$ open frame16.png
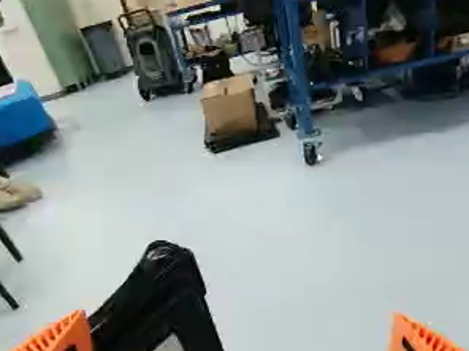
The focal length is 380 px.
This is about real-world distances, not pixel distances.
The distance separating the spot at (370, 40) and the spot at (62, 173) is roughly 2.43 m.
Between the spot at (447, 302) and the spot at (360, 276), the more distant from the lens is the spot at (360, 276).
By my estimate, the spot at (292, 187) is 2.02 m from the camera.
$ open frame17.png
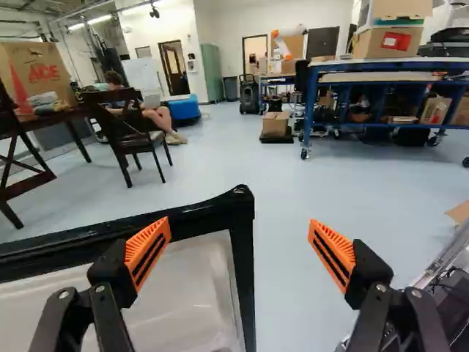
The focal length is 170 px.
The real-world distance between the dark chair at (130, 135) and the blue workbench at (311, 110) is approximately 1.95 m.
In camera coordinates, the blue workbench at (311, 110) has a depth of 1.98 m.
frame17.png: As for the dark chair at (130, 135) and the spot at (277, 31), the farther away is the spot at (277, 31).
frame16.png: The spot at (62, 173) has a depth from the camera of 3.12 m.
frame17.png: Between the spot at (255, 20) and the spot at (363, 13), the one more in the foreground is the spot at (363, 13).
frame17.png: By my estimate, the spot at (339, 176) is 1.78 m from the camera.
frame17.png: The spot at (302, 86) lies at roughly 3.54 m from the camera.
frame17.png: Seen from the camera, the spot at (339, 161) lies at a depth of 2.08 m.
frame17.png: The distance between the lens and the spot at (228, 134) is 3.27 m.
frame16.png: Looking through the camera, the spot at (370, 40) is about 2.31 m away.
